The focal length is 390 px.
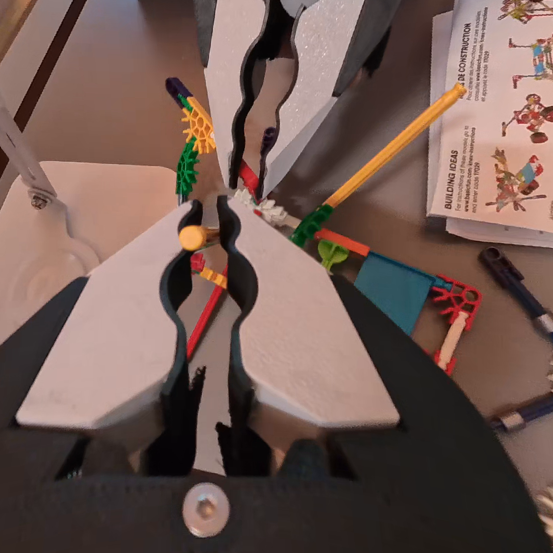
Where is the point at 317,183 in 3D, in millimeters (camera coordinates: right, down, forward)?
(26, -67, 276)

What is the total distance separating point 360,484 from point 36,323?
0.218ft

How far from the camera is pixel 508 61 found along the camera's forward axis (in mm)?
266

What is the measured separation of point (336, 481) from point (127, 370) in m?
0.039

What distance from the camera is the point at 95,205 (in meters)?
0.286

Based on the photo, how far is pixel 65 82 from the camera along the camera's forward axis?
338 mm

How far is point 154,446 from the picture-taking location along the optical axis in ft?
0.745

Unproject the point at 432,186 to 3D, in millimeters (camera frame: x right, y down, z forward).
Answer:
(93, -58, 256)

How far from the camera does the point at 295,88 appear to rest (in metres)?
0.178

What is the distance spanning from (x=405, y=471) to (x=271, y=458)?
17.9cm

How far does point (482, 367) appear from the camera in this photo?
0.234 metres

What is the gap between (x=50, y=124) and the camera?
0.324 meters

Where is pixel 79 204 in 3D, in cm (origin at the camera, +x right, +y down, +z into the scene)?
(-16.3, -5.9, 28.8)

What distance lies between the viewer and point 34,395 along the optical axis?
0.063 meters

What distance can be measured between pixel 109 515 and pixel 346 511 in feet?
0.098

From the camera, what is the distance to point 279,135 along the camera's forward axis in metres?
0.188

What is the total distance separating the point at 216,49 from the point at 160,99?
16.6 cm
